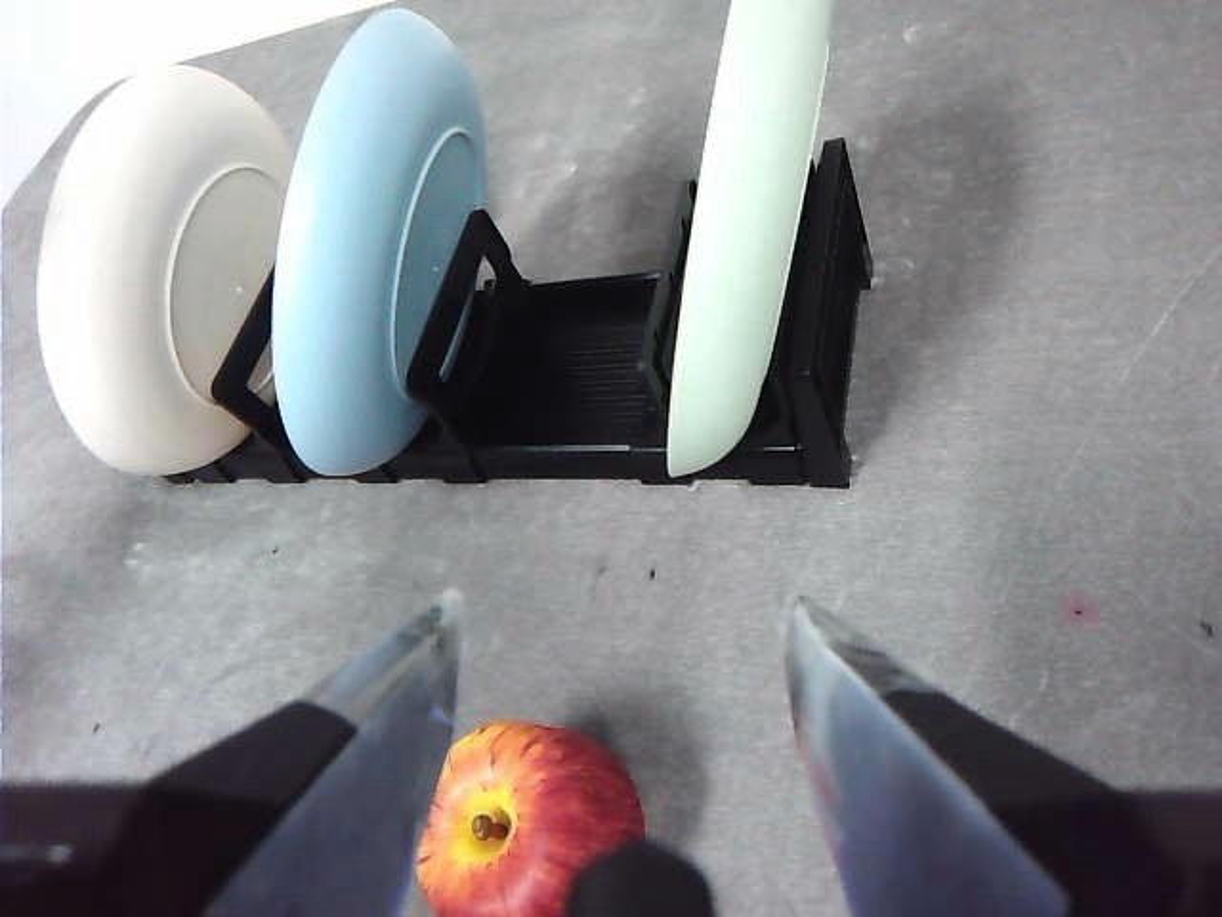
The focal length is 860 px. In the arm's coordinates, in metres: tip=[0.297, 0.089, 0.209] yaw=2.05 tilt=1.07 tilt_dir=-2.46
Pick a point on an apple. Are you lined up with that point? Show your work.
Apple: at (526, 822)
Where the gripper would land if it went straight down: (822, 890)
Error right in the image ≈ -0.079 m
Error up in the image ≈ 0.012 m
Image right, in the arm's axes = (cos(yaw), sin(yaw)) = (cos(2.05), sin(2.05)) = (-0.461, 0.887)
Image up, in the arm's axes = (-sin(yaw), cos(yaw)) = (-0.887, -0.461)
Move = error right · image right + error up · image up = -0.079 · (-0.461, 0.887) + 0.012 · (-0.887, -0.461) = (0.026, -0.076) m
Target = tip + move = (0.297, 0.089) + (0.026, -0.076) = (0.323, 0.013) m
Distance to move = √(0.026² + (-0.076)²) = 0.080 m
Lined up (within 0.02 m)? 0.080 ≥ 0.02, so no
